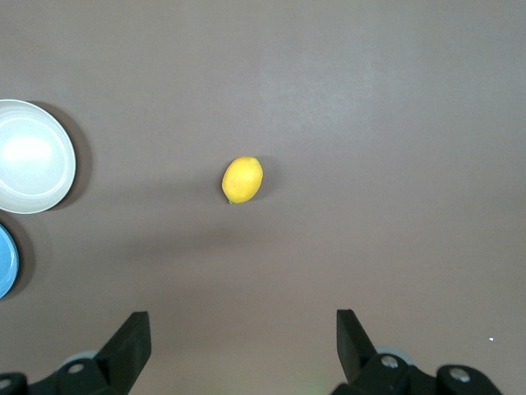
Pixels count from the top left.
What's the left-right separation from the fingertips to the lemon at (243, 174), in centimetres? 2.1 cm left
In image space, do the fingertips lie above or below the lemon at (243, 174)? below
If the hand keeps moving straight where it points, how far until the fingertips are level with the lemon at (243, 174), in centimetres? 36.8 cm
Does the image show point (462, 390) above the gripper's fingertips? no
